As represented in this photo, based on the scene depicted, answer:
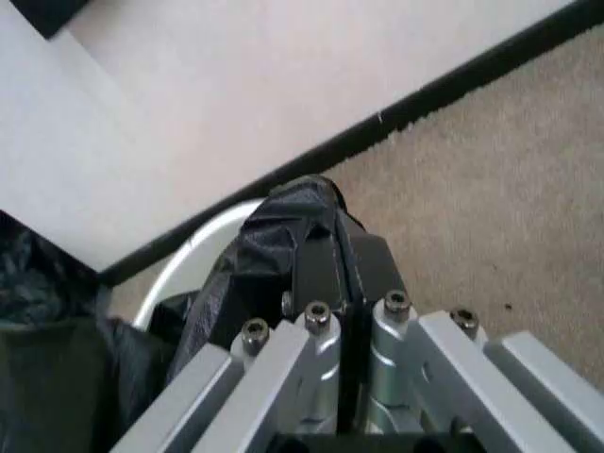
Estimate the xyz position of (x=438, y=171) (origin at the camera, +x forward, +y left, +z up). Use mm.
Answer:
(538, -246, 74)

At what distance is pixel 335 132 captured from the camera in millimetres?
612

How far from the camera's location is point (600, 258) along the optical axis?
386mm

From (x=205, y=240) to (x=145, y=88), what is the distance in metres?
0.32

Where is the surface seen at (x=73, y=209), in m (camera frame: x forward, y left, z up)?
(0.669, 0.501, 0.029)

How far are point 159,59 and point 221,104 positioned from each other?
4.36 inches

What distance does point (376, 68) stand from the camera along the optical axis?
53.4 cm

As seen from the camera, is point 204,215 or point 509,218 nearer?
point 509,218

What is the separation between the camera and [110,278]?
0.82 m

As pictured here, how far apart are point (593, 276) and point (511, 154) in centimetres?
17.7

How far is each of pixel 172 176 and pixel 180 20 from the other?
253 millimetres

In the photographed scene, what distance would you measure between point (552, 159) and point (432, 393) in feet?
1.75

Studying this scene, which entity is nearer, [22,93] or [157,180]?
[22,93]

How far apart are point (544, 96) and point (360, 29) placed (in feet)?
1.05

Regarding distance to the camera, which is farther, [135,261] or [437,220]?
[135,261]

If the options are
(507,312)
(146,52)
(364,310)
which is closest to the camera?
(364,310)

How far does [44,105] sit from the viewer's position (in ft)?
1.69

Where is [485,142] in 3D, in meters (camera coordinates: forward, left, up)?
(0.520, -0.319, 0.108)

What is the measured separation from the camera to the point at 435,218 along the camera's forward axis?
0.51m

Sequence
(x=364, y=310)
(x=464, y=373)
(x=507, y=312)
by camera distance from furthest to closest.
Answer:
(x=507, y=312) > (x=364, y=310) > (x=464, y=373)

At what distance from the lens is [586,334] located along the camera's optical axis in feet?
1.19

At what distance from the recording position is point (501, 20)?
502mm

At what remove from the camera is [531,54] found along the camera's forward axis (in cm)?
53.4
